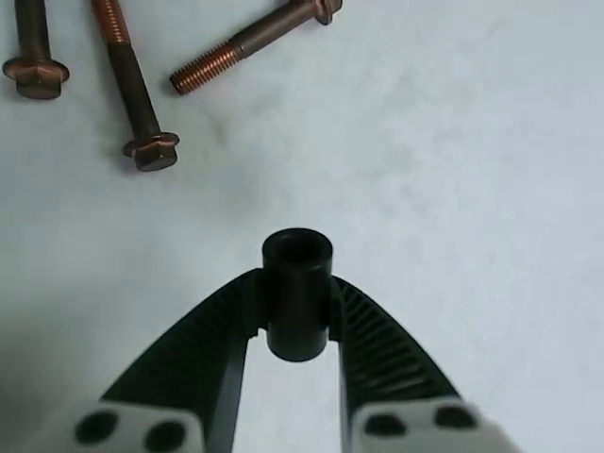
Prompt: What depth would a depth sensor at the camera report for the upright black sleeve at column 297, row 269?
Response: 113 mm

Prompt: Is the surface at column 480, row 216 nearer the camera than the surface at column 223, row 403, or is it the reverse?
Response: The surface at column 223, row 403

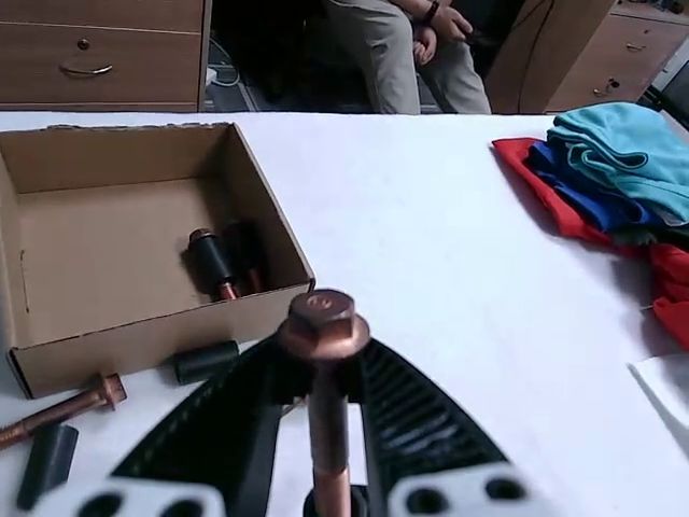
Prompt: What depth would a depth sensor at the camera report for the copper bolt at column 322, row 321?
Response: 116 mm

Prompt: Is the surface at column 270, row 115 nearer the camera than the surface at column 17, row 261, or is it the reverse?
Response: The surface at column 17, row 261

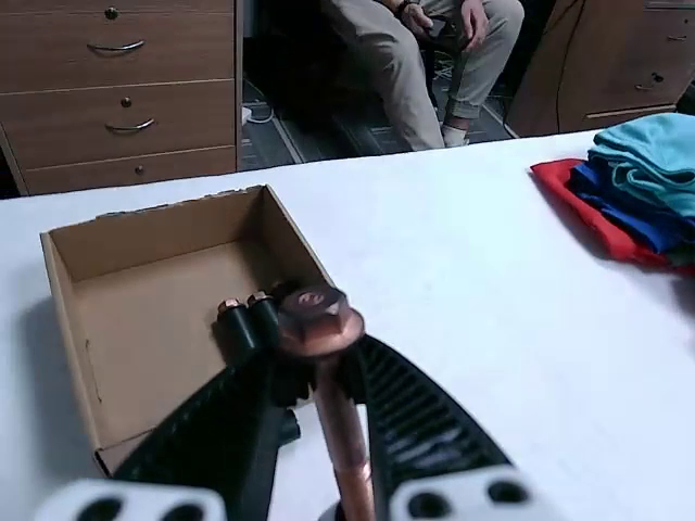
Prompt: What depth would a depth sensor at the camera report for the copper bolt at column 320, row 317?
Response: 116 mm

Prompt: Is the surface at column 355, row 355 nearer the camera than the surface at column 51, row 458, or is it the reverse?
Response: The surface at column 355, row 355

